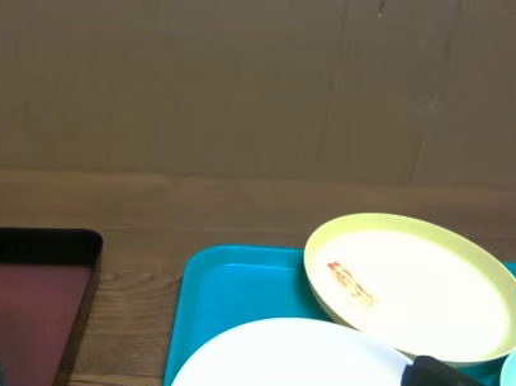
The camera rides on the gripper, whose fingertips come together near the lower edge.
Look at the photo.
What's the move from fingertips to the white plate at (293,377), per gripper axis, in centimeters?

right: 6.3, then down: 15.0, then forward: 14.4

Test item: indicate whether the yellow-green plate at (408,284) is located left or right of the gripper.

right

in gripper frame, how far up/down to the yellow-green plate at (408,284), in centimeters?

down: 14.5

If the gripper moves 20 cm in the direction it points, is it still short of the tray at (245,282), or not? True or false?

true

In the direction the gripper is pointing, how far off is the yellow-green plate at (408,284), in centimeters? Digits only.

25.5

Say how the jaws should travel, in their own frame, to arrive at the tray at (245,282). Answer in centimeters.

right: 3.8, then down: 14.7, then forward: 26.1

